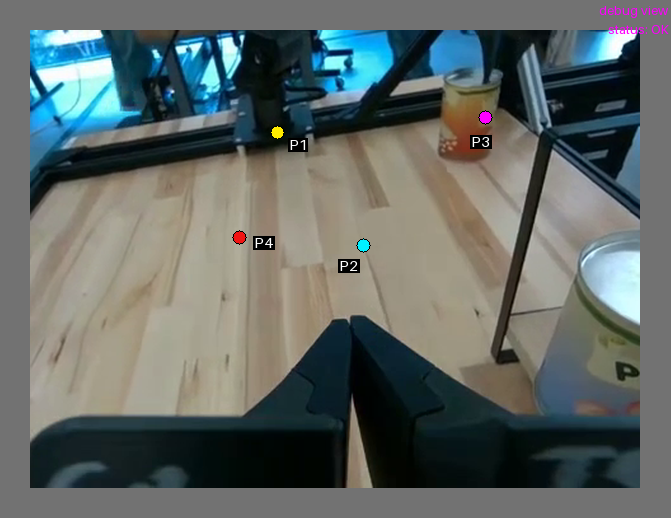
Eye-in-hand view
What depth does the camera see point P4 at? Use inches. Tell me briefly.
Measured from the camera, point P4 is 18 inches away.
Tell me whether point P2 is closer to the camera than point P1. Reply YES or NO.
YES.
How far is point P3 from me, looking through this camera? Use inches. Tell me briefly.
The depth of point P3 is 20 inches.
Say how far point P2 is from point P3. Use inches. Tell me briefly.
The vector from point P2 to point P3 has a length of 9 inches.
